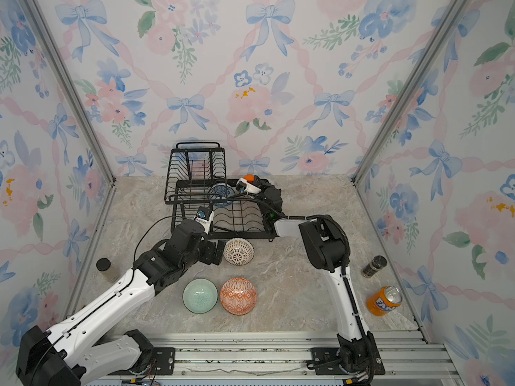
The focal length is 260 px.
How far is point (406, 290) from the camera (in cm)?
94.6
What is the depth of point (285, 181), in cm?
123.3
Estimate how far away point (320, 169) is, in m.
1.24
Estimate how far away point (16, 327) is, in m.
0.68
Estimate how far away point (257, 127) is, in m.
1.06
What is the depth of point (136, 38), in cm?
81.2
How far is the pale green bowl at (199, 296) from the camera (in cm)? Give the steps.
Real size ≈ 11.3 cm
Endpoints: (186, 309), (212, 283)
Apparent size = √((212 − 186)² + (309 − 283)²) = 37 px
Depth = focal length × real size / apparent size = 260 × 11.3 / 37 = 79.4 cm
